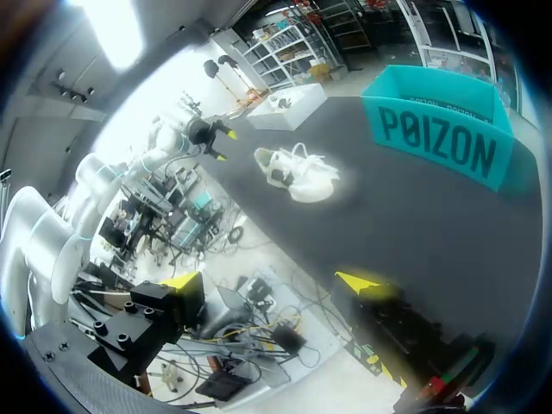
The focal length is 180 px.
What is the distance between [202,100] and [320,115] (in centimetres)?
451.5

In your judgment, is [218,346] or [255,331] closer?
[218,346]

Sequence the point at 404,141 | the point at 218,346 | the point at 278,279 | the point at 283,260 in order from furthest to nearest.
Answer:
the point at 283,260, the point at 278,279, the point at 218,346, the point at 404,141

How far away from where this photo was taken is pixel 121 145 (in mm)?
3124

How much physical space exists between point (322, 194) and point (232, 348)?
0.987m

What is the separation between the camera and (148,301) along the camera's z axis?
0.071 metres

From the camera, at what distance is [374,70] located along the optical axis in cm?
225.6

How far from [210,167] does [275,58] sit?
396.6 cm

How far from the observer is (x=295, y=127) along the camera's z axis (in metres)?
0.746

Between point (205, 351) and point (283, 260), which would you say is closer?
point (205, 351)

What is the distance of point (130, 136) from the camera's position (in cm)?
320.6

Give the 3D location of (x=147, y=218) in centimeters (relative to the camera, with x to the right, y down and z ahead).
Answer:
(-194.4, 15.3, 241.6)

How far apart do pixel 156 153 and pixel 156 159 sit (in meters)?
0.030

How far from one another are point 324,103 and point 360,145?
16.34 inches

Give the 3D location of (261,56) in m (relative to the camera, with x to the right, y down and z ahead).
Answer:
(-0.261, -4.509, 3.985)

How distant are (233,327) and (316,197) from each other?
1000 mm

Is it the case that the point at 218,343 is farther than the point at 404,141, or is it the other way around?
the point at 218,343

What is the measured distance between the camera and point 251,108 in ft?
4.846

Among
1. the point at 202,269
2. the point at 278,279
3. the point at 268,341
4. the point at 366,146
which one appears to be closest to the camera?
the point at 366,146

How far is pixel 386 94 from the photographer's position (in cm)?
40.5

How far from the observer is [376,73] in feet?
7.100

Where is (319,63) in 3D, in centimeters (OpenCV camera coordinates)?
(94.6, -281.3, 259.2)

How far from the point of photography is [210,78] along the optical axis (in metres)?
3.780
